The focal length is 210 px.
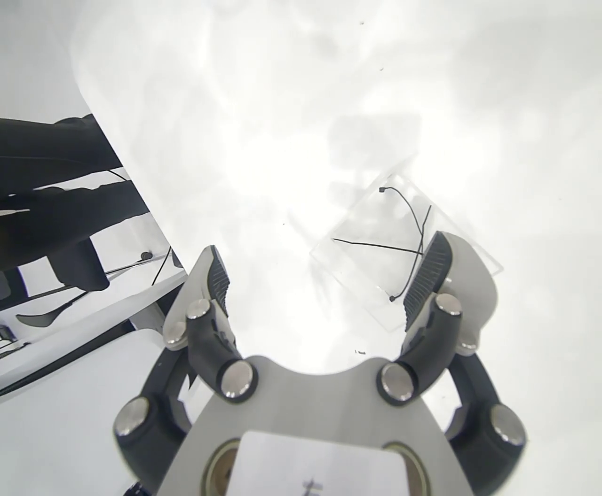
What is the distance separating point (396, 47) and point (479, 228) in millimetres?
144

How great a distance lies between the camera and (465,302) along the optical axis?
76mm

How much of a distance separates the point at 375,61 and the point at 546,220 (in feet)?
0.539

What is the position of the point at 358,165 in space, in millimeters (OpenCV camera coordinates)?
(33, -56, 177)

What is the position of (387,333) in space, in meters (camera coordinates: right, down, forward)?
(0.070, 0.105, 0.215)

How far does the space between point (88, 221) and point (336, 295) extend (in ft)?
2.931

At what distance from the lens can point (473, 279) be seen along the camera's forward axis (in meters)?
0.080

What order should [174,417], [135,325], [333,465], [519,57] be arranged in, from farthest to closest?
1. [135,325]
2. [519,57]
3. [174,417]
4. [333,465]

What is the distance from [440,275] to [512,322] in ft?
0.491

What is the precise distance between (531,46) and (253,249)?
0.891ft

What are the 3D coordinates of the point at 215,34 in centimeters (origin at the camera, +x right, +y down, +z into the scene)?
(-9.3, -17.7, 18.7)

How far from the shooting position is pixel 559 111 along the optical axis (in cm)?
12.7

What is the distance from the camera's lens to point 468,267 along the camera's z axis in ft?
0.270

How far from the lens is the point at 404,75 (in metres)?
0.149

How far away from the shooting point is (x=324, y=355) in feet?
0.840

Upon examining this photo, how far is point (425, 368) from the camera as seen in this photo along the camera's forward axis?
62mm

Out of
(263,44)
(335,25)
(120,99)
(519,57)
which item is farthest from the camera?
(120,99)

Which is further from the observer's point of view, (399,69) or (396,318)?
(396,318)

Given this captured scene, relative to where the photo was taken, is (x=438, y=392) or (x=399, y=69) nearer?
(x=399, y=69)

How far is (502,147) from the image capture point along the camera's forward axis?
141mm

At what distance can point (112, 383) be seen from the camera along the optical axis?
0.939ft

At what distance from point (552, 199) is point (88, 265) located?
1.030m

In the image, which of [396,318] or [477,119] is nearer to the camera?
[477,119]
